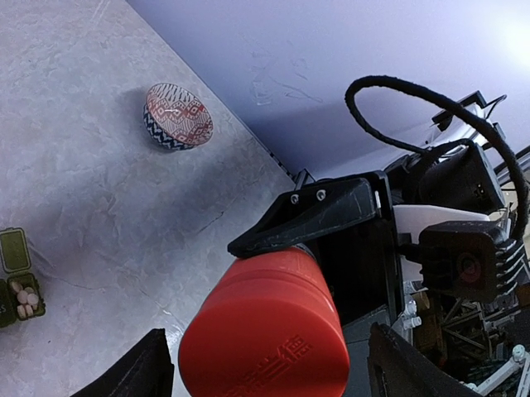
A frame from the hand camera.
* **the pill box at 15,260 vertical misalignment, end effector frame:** down: 4 cm
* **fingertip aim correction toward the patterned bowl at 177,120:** left: 14 cm; up: 0 cm
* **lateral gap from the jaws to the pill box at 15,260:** left: 22 cm
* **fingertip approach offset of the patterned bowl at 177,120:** 40 cm
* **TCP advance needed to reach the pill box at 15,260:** 8 cm
